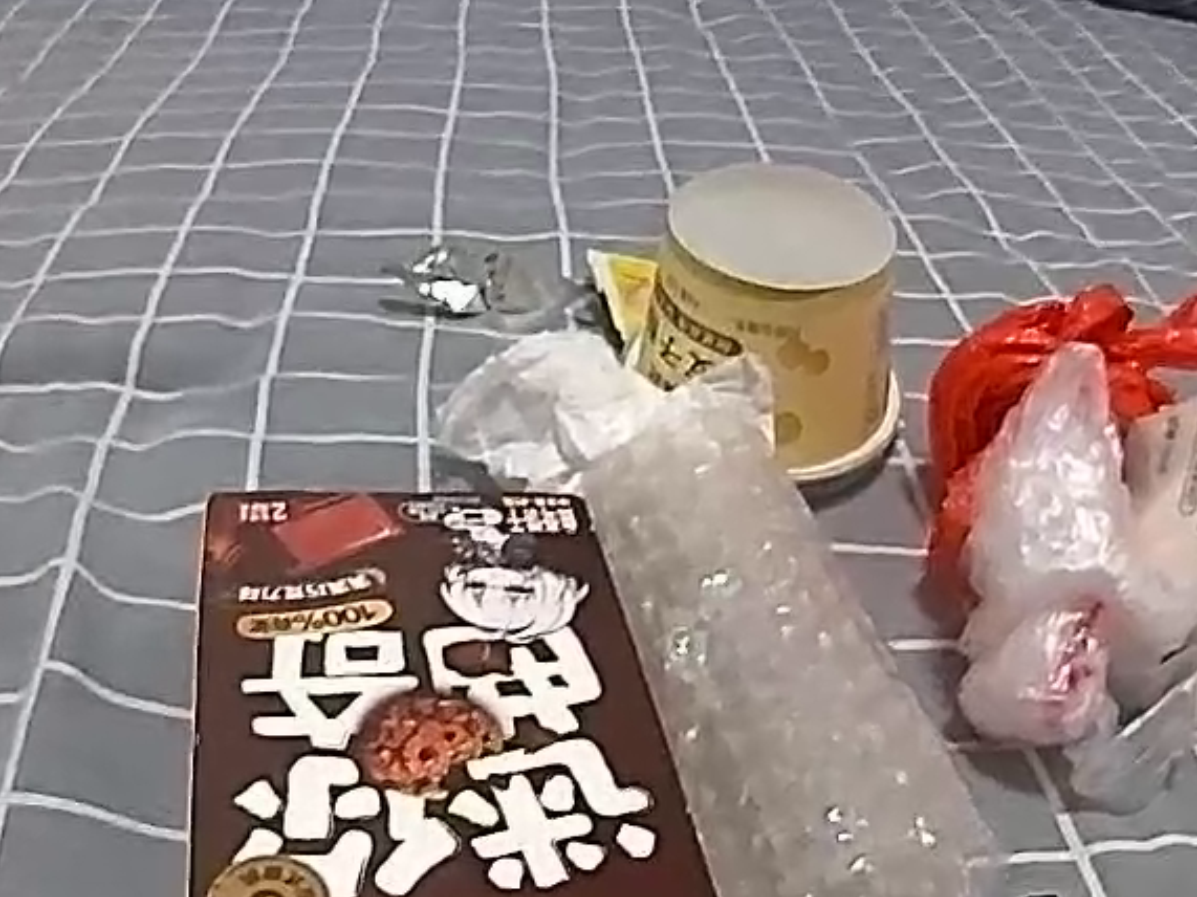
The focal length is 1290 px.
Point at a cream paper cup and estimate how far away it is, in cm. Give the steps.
Position in the image: (780, 258)
Opposite edges: (656, 292), (887, 345)
Apparent span = √((887 − 656)² + (345 − 292)²) = 237 px
Real span ≈ 6.5 cm
Depth = focal length × real span ÷ apparent span = 1290 × 6.5 ÷ 237 = 35.4 cm
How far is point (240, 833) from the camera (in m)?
0.22
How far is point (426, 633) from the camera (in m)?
0.26
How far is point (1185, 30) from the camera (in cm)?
81.9
